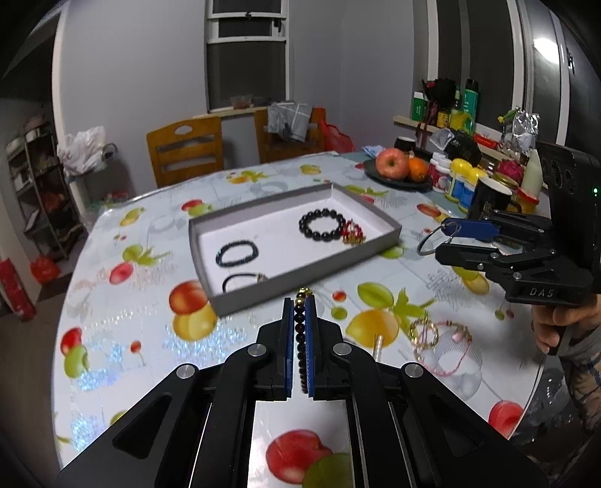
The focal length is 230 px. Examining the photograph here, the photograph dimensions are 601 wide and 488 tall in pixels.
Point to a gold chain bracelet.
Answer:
(424, 333)

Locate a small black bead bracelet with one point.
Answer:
(237, 253)

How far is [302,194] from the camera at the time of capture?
444 mm

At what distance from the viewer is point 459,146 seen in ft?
1.702

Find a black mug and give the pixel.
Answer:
(488, 198)

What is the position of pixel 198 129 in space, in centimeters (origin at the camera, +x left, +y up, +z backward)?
(54.0, 62.3, -101.5)

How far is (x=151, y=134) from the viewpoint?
0.915 meters

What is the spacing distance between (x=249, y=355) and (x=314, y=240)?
29.5 cm

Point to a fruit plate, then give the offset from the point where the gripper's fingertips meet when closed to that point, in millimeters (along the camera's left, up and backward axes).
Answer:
(397, 184), offset (-259, 204, -432)

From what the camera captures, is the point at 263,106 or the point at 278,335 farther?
the point at 263,106

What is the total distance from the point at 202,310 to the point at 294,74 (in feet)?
4.895

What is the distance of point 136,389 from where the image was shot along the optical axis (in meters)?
0.162

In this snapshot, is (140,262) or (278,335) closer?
(278,335)

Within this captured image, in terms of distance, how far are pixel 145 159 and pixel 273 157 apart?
77.1cm

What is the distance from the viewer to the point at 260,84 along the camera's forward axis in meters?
1.183

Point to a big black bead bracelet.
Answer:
(322,224)

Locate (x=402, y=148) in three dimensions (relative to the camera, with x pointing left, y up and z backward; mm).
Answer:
(-378, 369, -742)

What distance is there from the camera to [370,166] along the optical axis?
59.9cm

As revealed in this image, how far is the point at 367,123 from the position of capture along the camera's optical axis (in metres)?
1.235

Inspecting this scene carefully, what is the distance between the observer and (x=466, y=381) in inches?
6.62

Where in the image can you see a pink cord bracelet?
(450, 353)

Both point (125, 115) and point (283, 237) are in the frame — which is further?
point (125, 115)

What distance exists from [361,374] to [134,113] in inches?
56.97
